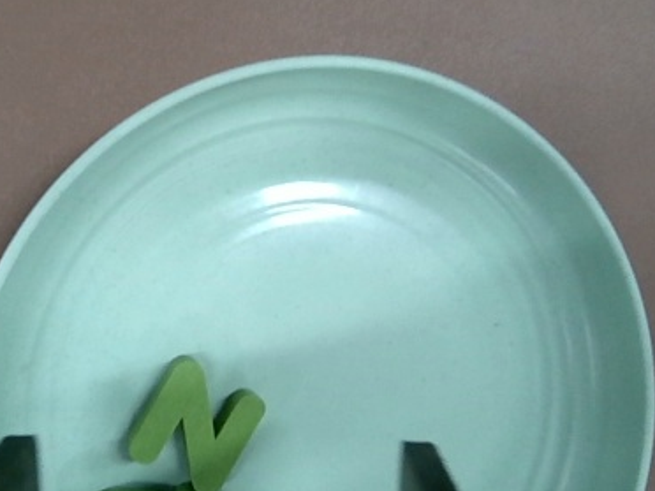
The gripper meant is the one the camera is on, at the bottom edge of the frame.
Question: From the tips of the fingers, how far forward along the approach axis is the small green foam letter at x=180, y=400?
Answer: 2.8 cm

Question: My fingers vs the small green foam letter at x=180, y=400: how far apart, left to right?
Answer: 1.3 cm left

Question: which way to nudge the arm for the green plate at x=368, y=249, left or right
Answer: right

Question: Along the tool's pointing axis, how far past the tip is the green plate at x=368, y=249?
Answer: 5.1 cm

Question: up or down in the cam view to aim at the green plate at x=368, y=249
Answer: up

